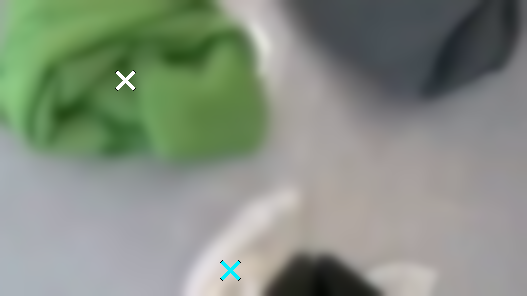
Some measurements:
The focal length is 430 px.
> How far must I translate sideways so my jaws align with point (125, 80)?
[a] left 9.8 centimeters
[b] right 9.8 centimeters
a
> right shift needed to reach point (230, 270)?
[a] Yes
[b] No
b
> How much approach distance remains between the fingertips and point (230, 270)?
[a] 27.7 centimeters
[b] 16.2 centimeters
b
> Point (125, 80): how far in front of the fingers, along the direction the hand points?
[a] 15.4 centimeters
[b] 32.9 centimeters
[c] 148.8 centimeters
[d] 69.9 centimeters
a
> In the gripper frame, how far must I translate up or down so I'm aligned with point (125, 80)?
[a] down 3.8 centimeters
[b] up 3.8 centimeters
b
